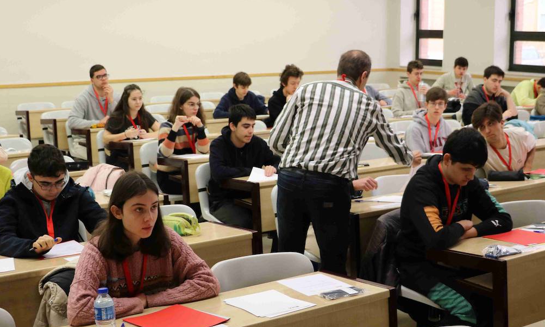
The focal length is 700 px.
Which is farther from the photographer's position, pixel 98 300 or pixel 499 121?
pixel 499 121

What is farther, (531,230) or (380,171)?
(380,171)

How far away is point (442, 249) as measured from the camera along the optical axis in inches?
128

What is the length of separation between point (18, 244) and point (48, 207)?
266 mm

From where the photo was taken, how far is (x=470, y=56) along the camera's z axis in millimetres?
11412

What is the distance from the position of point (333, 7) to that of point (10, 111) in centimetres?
576

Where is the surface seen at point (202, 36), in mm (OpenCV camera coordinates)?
(-1117, -2042, 11350)

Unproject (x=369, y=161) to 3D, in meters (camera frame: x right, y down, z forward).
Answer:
(0.78, -0.02, 5.68)

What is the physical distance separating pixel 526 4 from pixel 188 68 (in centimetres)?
543

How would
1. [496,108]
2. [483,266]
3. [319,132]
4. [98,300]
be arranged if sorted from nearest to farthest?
[98,300]
[483,266]
[319,132]
[496,108]

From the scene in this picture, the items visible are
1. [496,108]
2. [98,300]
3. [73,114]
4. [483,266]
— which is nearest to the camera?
[98,300]

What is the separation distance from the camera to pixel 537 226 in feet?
11.7

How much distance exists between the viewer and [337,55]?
1274 centimetres

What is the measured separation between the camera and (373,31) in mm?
13083

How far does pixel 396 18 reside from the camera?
13066 mm

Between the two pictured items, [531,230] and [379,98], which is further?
[379,98]

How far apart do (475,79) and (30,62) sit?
6846 mm

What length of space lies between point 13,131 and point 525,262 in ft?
28.8

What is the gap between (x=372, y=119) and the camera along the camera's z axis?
372 cm

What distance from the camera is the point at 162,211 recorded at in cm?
382

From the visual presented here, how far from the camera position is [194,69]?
37.2ft

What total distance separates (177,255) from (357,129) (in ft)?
4.25

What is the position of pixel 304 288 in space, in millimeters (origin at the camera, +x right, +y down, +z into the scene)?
(125, 493, 2790)
